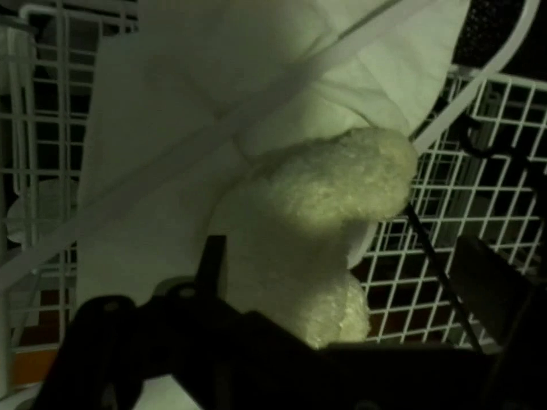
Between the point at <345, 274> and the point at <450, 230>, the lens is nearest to the point at <345, 274>.
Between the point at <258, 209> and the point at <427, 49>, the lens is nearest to the point at <258, 209>.
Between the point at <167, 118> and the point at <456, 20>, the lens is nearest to the point at <167, 118>.
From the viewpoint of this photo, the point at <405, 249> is 33.1 centimeters away.
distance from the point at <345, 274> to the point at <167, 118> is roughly 11.6 centimeters
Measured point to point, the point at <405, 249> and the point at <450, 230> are 5.4 centimeters apart.
